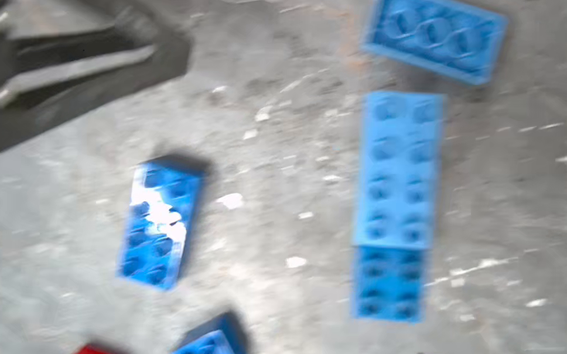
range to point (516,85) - 20.8 cm
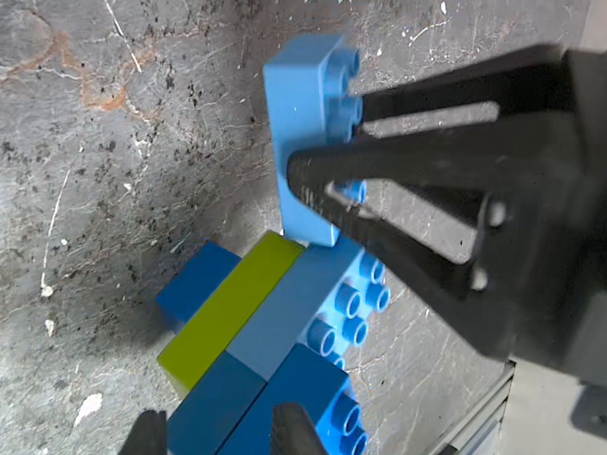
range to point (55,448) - 17.6 cm
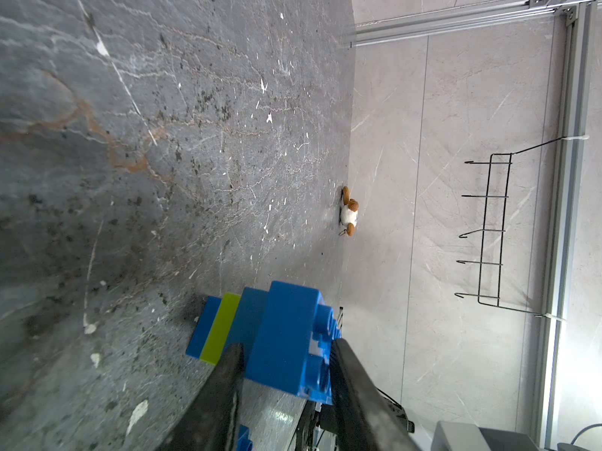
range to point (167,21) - 10.7 cm
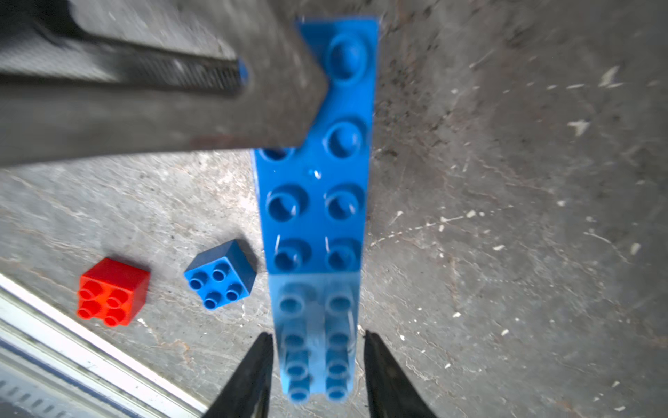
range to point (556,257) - 17.5 cm
